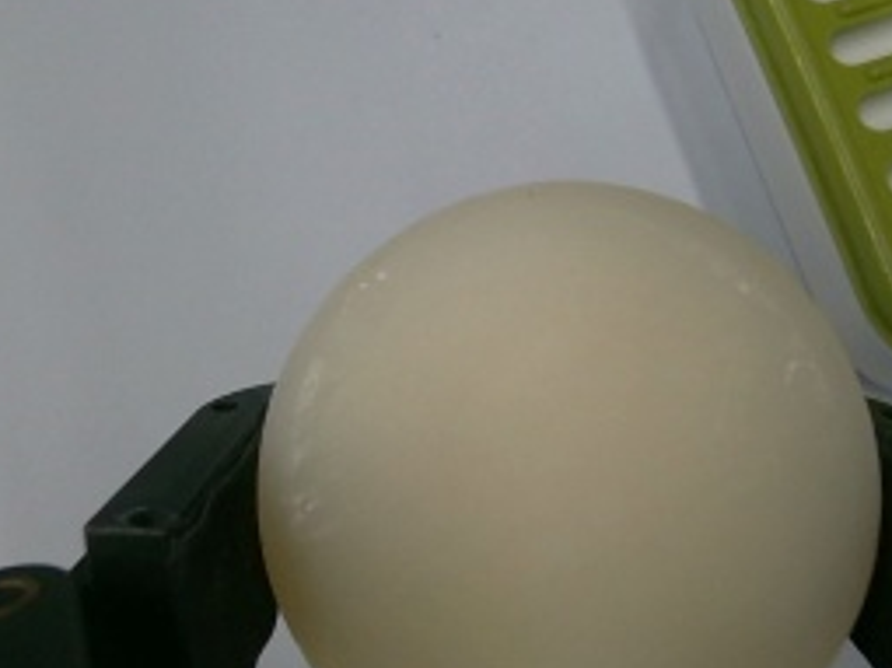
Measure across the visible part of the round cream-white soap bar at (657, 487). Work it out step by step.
Physical span ≈ 6.3 cm
Endpoints: (260, 487), (876, 487)
Span in pixels = 876 - 260 = 616 px
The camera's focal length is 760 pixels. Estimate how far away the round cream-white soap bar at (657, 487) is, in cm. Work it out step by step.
Depth = focal length · physical span / span in pixels = 760 · 6.3 / 616 = 7.8 cm
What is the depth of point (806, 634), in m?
0.08
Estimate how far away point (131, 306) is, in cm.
18.9
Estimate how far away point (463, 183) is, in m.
0.19
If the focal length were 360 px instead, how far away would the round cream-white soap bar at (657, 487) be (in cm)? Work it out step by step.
Depth = focal length · physical span / span in pixels = 360 · 6.3 / 616 = 3.7 cm
